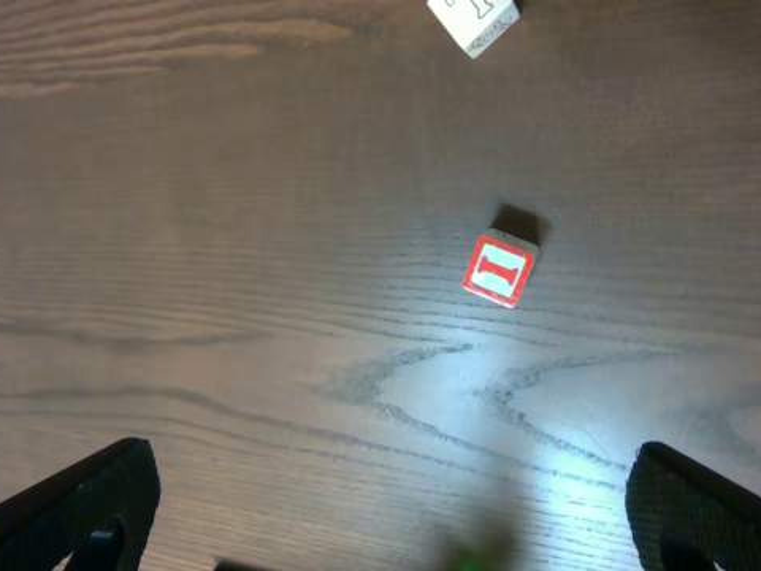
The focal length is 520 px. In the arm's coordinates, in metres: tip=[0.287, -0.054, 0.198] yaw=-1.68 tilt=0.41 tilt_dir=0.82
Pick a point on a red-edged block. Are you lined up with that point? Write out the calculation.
Red-edged block: pixel (501, 264)
Going straight down, the gripper lands at: (500, 282)
Offset right in the image ~ 0.000 m
Offset up in the image ~ 0.009 m
Image right, in the arm's axes = (cos(yaw), sin(yaw)) = (cos(-1.68), sin(-1.68)) = (-0.109, -0.994)
Image up, in the arm's axes = (-sin(yaw), cos(yaw)) = (0.994, -0.109)
Move = offset right * image right + offset up * image up = 0.000 * (-0.109, -0.994) + 0.009 * (0.994, -0.109) = (0.009, -0.001) m
Goal = tip + move = (0.287, -0.054) + (0.009, -0.001) = (0.296, -0.055) m
Length of the move = sqrt(0.009**2 + (-0.001)**2) = 0.009 m
Lined up (within 0.02 m)? 0.009 < 0.02, so yes
